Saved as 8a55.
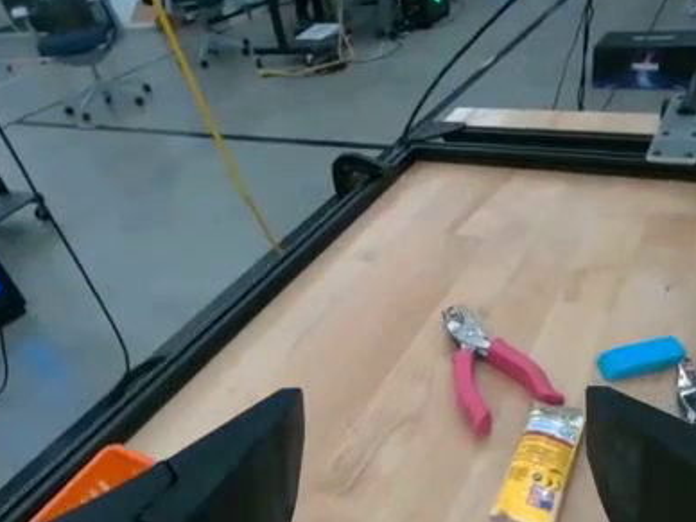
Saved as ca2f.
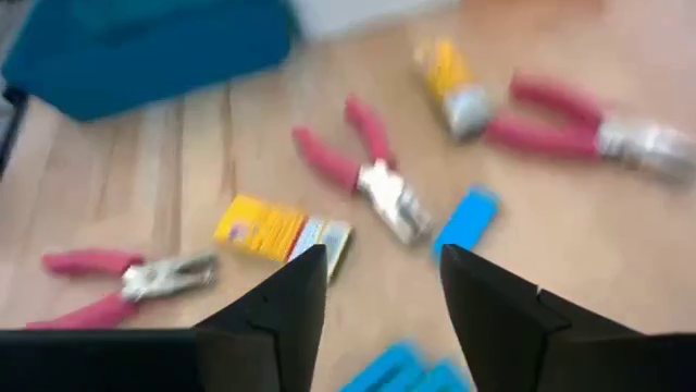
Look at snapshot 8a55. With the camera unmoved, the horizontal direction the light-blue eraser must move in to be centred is left.
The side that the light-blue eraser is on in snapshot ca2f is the right.
